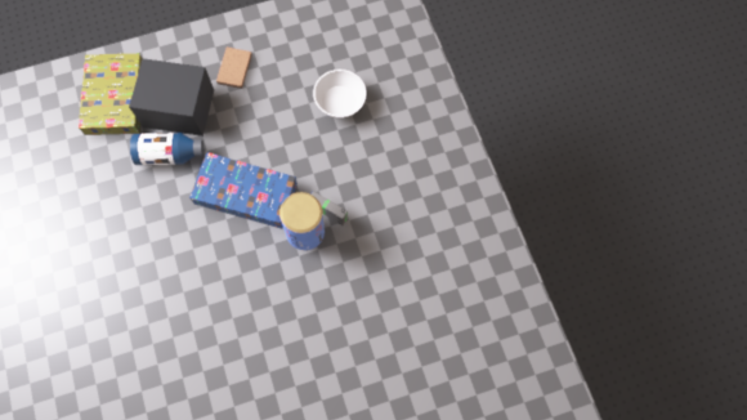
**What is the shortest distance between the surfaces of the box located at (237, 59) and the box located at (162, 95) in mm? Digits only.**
12

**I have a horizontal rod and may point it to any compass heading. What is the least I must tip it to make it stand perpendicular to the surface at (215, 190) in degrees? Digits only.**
90

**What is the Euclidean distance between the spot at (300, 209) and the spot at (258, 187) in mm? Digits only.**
133

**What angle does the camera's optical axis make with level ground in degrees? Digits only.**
72

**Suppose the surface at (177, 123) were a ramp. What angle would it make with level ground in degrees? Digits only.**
90

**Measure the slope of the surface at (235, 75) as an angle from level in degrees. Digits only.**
0

